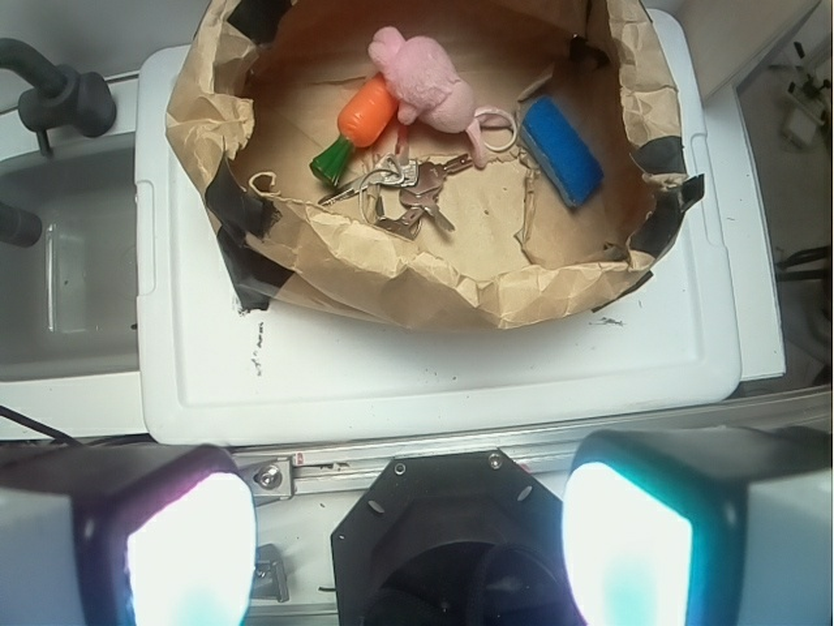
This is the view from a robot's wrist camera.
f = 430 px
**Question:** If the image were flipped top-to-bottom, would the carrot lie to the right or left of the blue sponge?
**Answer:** left

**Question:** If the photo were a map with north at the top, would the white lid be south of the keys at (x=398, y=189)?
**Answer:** yes

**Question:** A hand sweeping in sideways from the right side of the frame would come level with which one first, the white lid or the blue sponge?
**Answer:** the blue sponge

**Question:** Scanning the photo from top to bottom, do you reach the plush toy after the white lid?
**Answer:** no

